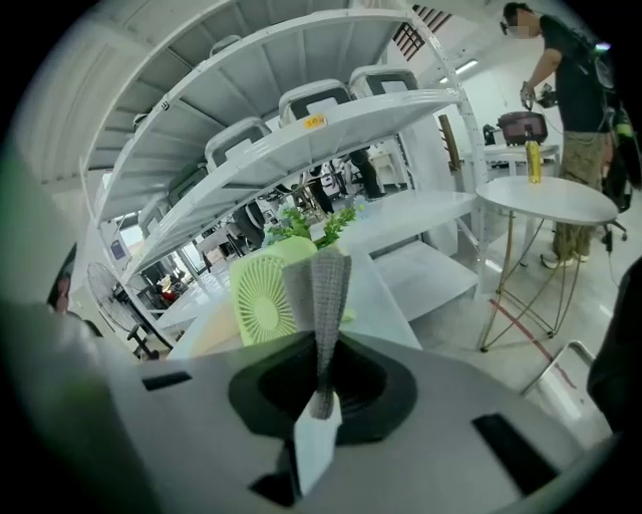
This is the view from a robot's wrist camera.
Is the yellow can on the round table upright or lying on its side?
The yellow can is standing upright.
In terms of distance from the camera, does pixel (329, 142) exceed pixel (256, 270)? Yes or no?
yes
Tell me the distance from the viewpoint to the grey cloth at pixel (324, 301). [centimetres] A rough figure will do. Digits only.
9
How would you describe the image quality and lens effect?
Bright, slightly soft, with strong fisheye distortion and dark corners.
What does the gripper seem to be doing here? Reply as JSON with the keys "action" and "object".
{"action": "holding", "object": "grey cloth"}
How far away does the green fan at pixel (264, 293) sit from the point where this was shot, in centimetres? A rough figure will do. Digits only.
14
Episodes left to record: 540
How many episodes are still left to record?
There are 540 episodes left to record.
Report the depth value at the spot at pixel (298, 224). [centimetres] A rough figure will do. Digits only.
30
